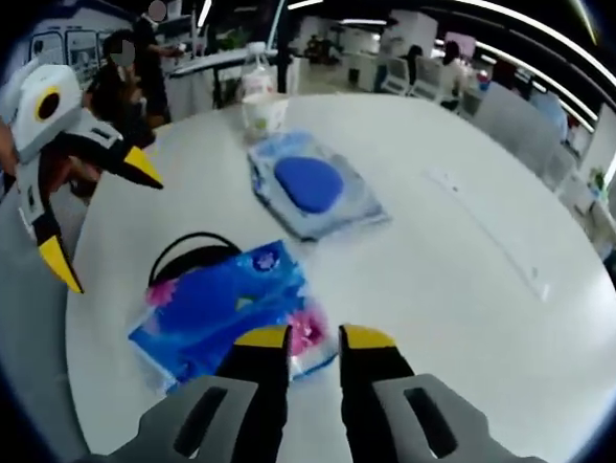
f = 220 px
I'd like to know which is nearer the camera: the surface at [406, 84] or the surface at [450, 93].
surface at [450, 93]
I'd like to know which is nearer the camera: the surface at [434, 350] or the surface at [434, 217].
surface at [434, 350]
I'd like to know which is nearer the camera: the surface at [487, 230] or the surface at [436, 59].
surface at [487, 230]
